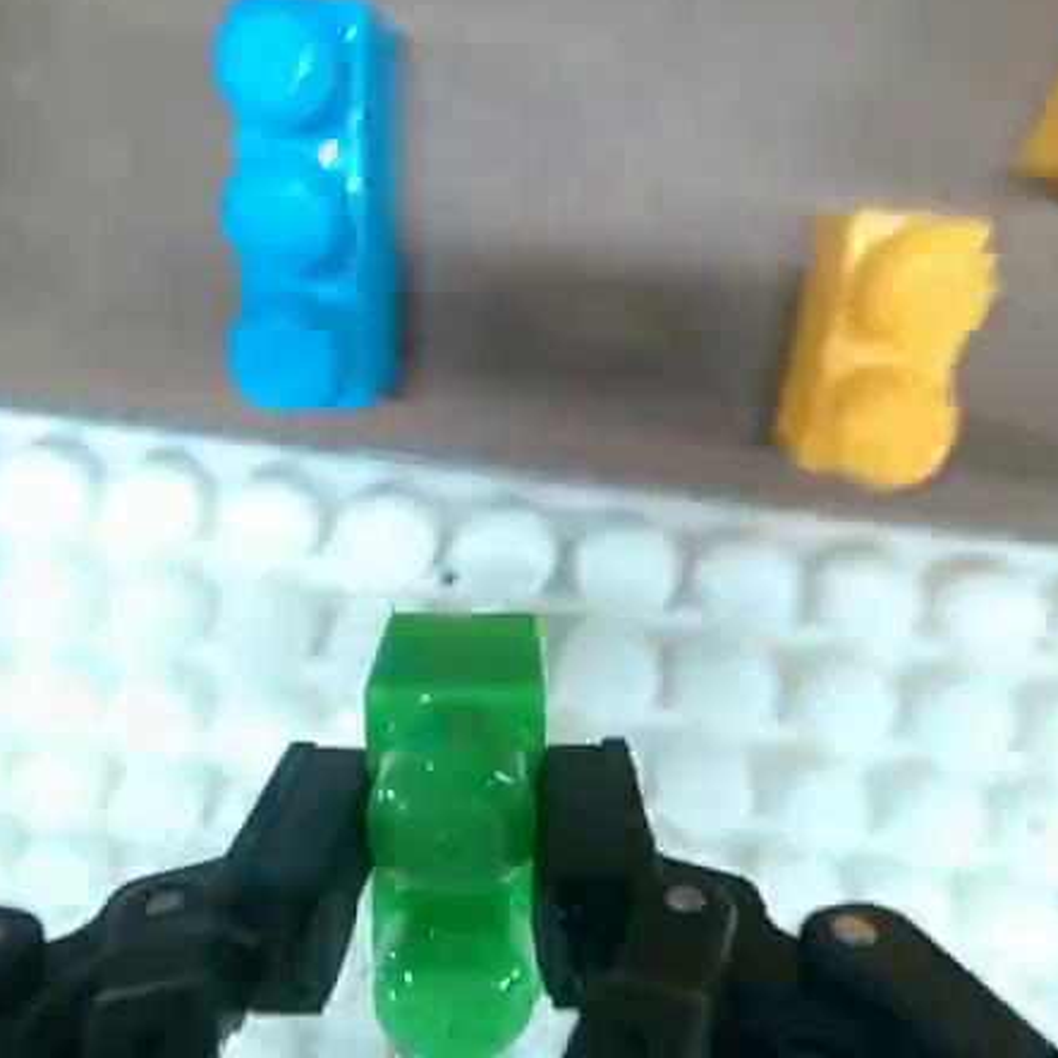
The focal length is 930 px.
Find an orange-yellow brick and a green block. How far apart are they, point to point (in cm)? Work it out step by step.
Orange-yellow brick: pixel (901, 290), depth ≈ 20.1 cm
Green block: pixel (453, 688), depth ≈ 13.4 cm
Offset in the image plane ≈ 11.8 cm
Depth offset = 20.1 − 13.4 = 6.7 cm
Straight-line distance = √(offset in the image plane² + depth offset²) = √(11.8² + 6.7²) = 13.6 cm
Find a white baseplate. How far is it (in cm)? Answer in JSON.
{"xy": [980, 736], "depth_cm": 24.5}
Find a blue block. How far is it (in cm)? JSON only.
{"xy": [305, 65], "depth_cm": 19.4}
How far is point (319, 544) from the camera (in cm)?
25.1
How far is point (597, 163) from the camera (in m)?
0.248
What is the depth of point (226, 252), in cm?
26.2
